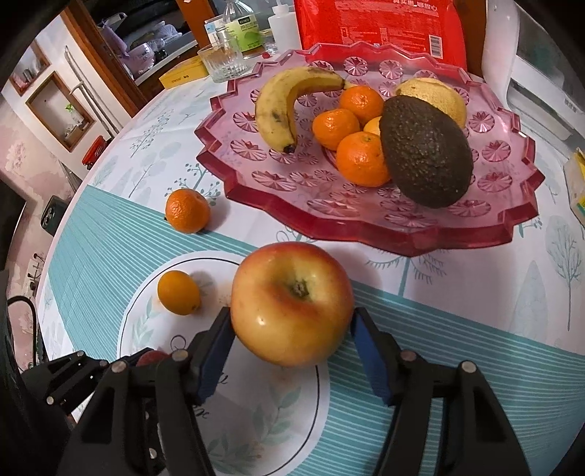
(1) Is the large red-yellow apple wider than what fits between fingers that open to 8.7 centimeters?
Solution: no
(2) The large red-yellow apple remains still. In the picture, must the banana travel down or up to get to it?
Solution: down
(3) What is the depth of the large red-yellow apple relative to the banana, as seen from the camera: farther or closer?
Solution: closer
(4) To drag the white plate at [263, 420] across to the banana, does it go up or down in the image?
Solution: up
